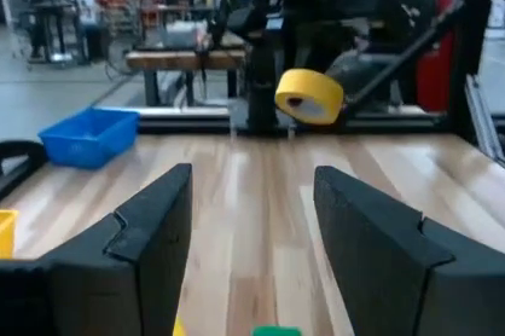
(1) Depth of the roll at 309,94 from the viewer in inches? Tell me briefly.
Solution: Roughly 13.9 inches from the viewpoint.
(2) will need to grip the roll at 309,94, how wide is it
Report lengths in inches. Tell me briefly.
Solution: Around 2.4 inches, I'd say.
